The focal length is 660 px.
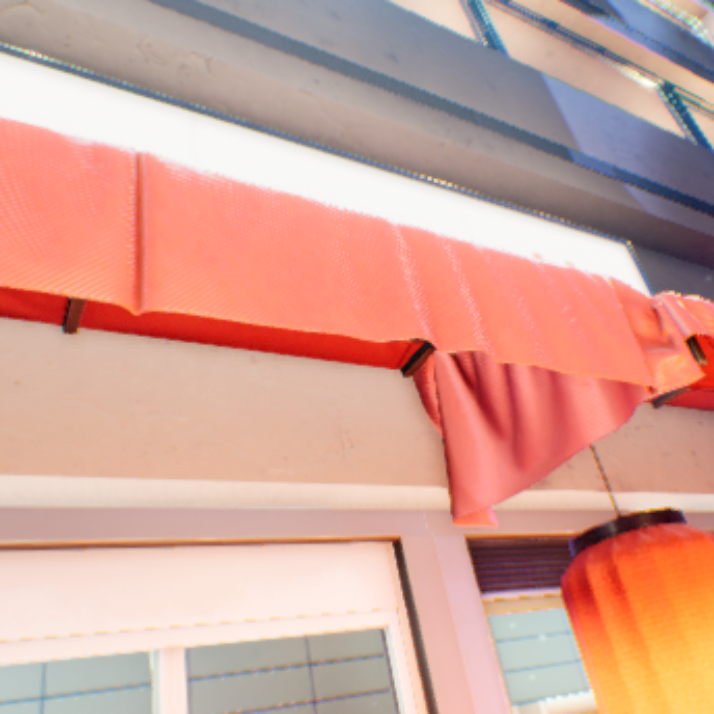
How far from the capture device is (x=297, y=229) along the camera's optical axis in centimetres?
122

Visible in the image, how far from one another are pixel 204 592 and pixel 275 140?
230 cm

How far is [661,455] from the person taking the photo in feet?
9.97

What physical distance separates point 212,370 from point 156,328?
0.21 metres

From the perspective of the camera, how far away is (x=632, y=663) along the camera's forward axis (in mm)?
1515

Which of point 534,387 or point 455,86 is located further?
point 455,86

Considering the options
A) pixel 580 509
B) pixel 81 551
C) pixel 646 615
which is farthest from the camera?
pixel 580 509

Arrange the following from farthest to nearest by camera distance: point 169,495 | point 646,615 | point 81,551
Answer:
point 169,495 > point 81,551 > point 646,615

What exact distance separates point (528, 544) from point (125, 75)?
273cm

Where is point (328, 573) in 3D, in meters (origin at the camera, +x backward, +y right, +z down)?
(-2.13, -0.09, 0.70)

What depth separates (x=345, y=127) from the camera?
11.7ft

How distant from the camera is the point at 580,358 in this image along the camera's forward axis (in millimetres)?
1394

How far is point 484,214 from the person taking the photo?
156 inches

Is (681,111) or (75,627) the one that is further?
(681,111)

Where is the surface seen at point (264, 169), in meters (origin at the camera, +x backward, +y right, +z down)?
(-3.22, -0.43, -0.90)

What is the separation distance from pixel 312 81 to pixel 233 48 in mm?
413

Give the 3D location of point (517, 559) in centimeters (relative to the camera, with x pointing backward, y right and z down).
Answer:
(-252, 63, 78)

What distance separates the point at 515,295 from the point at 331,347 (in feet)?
3.41

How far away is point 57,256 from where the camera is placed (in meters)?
0.94

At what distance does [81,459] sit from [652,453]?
2.44 metres

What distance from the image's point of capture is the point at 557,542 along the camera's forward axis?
2.67 m

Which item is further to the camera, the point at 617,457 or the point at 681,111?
the point at 681,111

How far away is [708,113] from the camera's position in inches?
306
